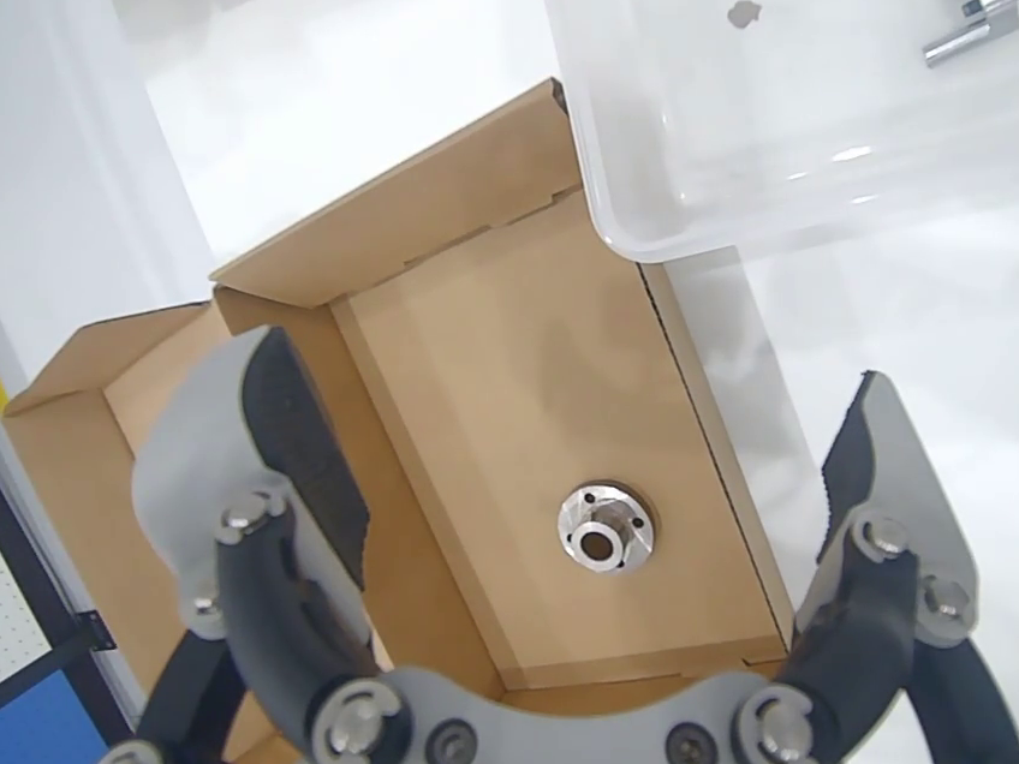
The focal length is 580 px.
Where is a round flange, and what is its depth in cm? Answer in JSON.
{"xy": [605, 533], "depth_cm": 30.0}
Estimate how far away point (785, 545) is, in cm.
29.8
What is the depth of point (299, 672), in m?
0.068
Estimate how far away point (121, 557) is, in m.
0.390
